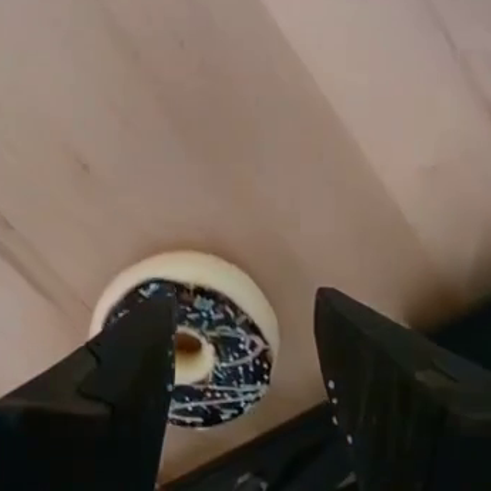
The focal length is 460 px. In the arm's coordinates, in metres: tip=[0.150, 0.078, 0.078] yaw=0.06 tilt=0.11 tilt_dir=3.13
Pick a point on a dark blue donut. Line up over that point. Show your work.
Dark blue donut: pixel (214, 400)
Going straight down, the gripper lands at: (257, 206)
Gap right in the picture: about -0.014 m
Gap up in the picture: about -0.078 m
Picture right, in the arm's axes = (cos(yaw), sin(yaw)) = (cos(0.06), sin(0.06)) = (0.998, 0.060)
Picture up, in the arm's axes = (-sin(yaw), cos(yaw)) = (-0.060, 0.998)
Move = gap right * picture right + gap up * picture up = -0.014 * (0.998, 0.060) + (-0.078) * (-0.060, 0.998) = (-0.009, -0.079) m
Target = tip + move = (0.150, 0.078) + (-0.009, -0.079) = (0.141, -0.001) m
Distance to move = sqrt((-0.009)^2 + (-0.079)^2) = 0.080 m
Lined up before the move (within 0.02 m)? 0.080 >= 0.02, so no
